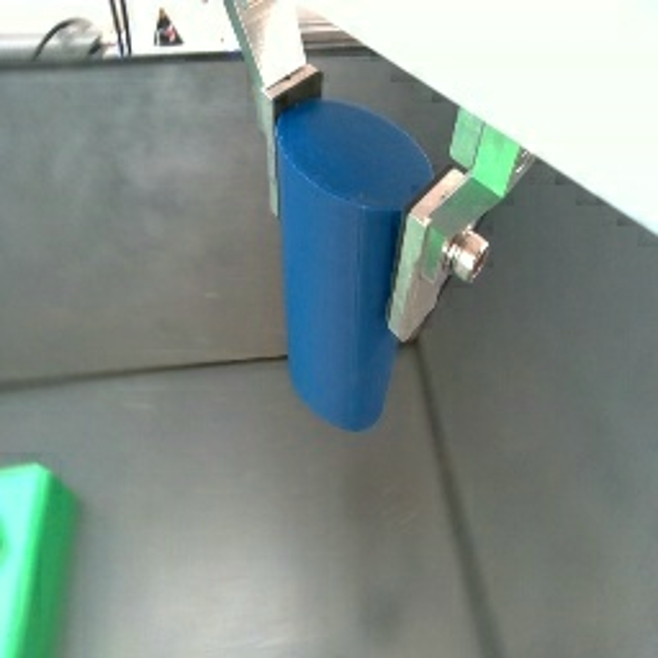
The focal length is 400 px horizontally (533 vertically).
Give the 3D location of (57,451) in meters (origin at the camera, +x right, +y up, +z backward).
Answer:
(-0.238, -0.081, -0.360)

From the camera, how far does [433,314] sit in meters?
0.408

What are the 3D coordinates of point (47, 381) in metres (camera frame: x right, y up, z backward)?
(-0.267, -0.037, -0.390)

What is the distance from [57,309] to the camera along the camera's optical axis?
37.6 cm

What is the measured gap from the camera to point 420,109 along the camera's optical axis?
38.0 centimetres

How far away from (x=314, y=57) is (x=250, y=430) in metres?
0.266

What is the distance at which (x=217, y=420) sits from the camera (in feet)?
1.240

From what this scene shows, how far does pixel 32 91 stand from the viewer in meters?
0.346

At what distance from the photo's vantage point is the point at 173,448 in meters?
0.364

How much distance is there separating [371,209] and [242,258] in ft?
0.897

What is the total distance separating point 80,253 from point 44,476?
0.154 meters

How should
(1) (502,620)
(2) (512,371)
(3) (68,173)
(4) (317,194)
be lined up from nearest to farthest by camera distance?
(4) (317,194)
(1) (502,620)
(2) (512,371)
(3) (68,173)

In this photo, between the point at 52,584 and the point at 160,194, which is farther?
the point at 160,194

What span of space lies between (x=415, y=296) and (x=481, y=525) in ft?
0.799

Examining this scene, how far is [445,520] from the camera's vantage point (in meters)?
0.340

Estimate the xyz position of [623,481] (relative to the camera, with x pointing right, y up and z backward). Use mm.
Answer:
(200, -75, -264)

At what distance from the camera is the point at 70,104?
1.149 feet

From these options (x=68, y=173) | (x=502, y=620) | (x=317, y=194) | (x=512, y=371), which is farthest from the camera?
(x=68, y=173)

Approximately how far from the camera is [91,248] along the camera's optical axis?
1.213 feet

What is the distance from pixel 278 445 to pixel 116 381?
0.169 metres

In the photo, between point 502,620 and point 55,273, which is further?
point 55,273

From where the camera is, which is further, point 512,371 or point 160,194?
point 160,194

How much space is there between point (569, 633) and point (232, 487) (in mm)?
260
